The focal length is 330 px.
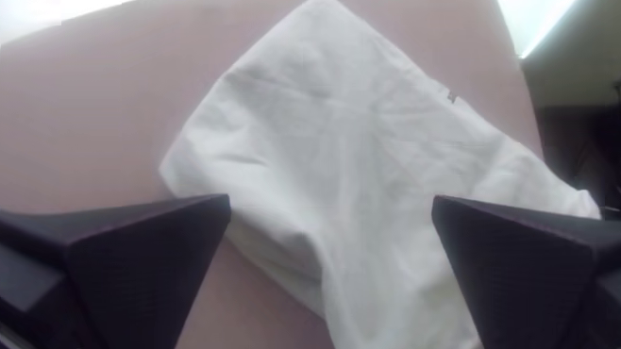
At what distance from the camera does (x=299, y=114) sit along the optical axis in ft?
0.69

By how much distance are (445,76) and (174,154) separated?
23.3 centimetres

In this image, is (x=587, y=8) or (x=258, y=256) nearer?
(x=258, y=256)

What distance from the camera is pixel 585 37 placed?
52.1 centimetres

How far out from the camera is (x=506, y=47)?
0.26 metres

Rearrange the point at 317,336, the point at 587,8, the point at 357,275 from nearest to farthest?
1. the point at 357,275
2. the point at 317,336
3. the point at 587,8

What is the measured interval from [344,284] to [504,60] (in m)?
0.25

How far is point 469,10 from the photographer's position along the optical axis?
266mm

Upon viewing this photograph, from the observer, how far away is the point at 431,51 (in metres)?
0.26

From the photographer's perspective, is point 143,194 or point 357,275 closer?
point 357,275

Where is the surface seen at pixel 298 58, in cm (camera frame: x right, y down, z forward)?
(-0.9, -8.0, 21.3)

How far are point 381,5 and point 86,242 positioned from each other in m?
0.31

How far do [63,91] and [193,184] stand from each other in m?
0.25

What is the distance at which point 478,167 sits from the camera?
0.18m

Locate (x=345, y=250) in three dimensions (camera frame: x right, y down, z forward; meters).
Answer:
(0.019, 0.044, 0.181)

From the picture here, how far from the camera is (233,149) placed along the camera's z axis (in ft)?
0.68

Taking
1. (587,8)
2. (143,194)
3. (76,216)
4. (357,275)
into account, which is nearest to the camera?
(76,216)

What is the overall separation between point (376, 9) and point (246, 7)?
129 mm

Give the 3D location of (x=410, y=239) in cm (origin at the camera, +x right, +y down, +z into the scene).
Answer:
(5.6, 3.8, 17.8)

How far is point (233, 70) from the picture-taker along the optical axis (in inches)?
8.86

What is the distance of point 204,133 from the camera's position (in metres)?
0.22

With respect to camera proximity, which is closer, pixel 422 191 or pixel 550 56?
pixel 422 191

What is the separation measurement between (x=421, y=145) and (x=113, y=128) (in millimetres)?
278
